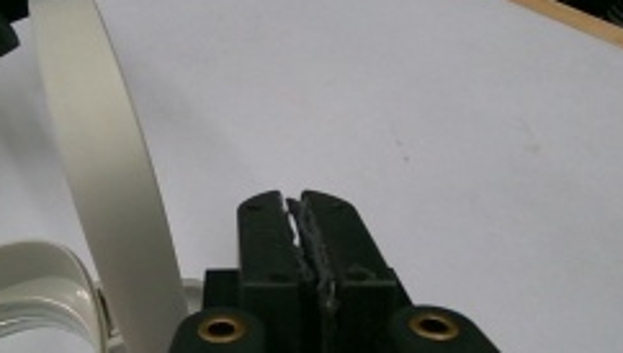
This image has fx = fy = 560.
further back: the spot at pixel column 369, row 171 or the spot at pixel column 14, row 346 = spot at pixel column 369, row 171
further back: the spot at pixel column 397, row 333 or the spot at pixel column 598, row 248 = spot at pixel column 598, row 248
further back: the spot at pixel column 333, row 261 or the spot at pixel column 423, row 212 = spot at pixel column 423, row 212
the spot at pixel column 410, row 331 range from camera (cm) = 7
